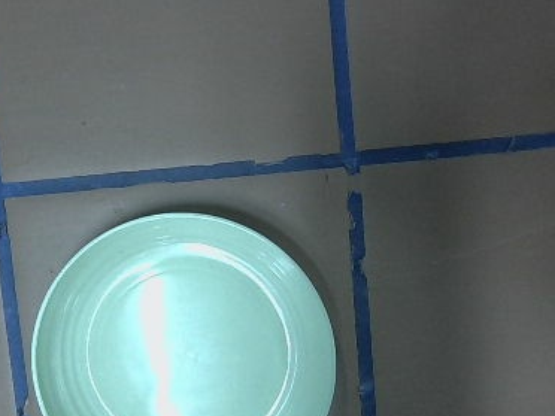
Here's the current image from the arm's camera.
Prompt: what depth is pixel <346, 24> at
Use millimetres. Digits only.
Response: 463

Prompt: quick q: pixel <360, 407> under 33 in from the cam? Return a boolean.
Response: True

